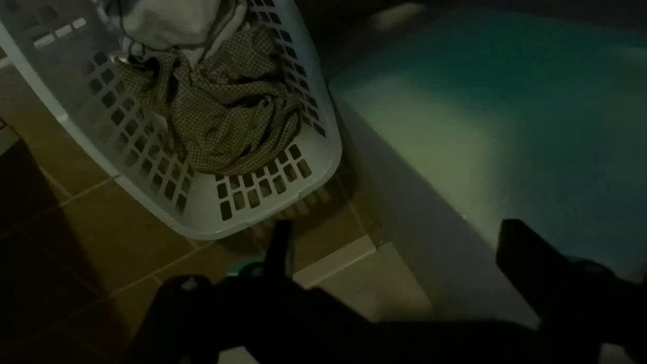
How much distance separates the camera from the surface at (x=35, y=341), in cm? 112.2 centimetres.
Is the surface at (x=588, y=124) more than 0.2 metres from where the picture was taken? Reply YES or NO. YES.
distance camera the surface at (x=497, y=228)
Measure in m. 0.301 metres.
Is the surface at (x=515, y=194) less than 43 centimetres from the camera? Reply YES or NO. YES.
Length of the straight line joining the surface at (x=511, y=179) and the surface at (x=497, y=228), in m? I get 0.047 metres.
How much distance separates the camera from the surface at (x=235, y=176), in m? About 0.778 metres.
